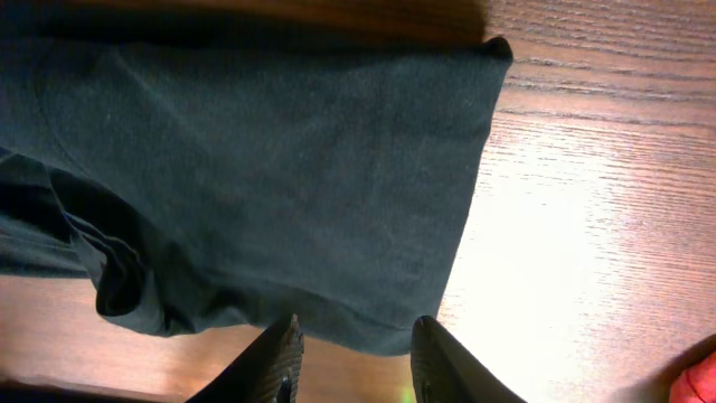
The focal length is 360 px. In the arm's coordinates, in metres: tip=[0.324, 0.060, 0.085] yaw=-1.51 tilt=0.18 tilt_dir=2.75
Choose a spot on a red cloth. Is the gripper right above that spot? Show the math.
Red cloth: at (691, 385)
Spot straight below the gripper: (370, 177)
Offset right in the image ≈ 0.210 m
Offset up in the image ≈ -0.143 m
Image right, in the arm's axes = (cos(yaw), sin(yaw)) = (cos(-1.51), sin(-1.51)) = (0.061, -0.998)
Image up, in the arm's axes = (-sin(yaw), cos(yaw)) = (0.998, 0.061)
Move = offset right × image right + offset up × image up = 0.210 × (0.061, -0.998) + (-0.143) × (0.998, 0.061) = (-0.130, -0.218) m
New position = tip + move = (0.324, 0.060) + (-0.130, -0.218) = (0.194, -0.158) m
Length of the move = √((-0.130)² + (-0.218)²) = 0.254 m
Lined up (within 0.02 m)? 0.254 ≥ 0.02, so no
